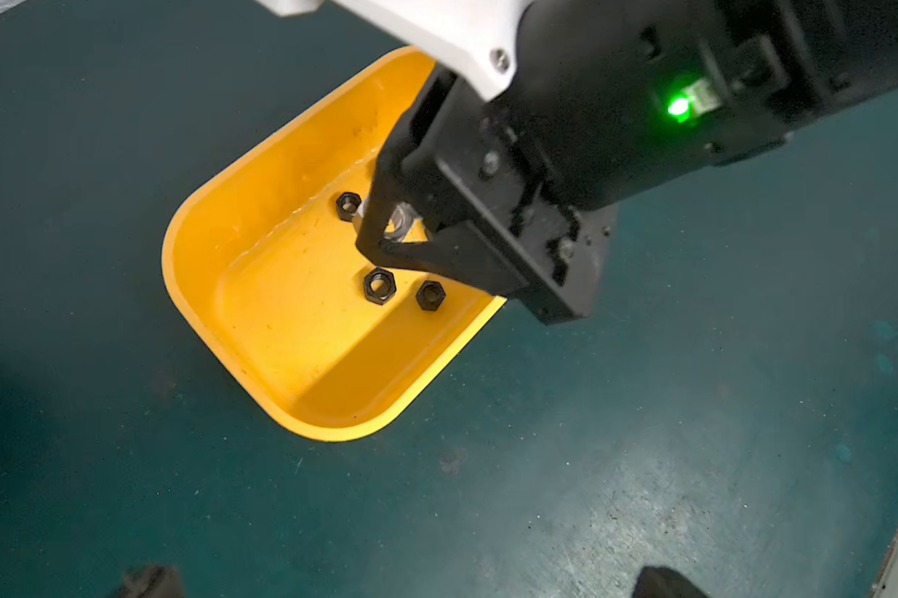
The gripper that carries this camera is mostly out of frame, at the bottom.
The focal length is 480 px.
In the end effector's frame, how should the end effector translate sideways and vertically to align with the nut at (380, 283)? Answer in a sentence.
Shift 1.9 centimetres left and 4.0 centimetres down.

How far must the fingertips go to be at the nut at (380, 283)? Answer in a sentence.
Distance is 24.9 centimetres.

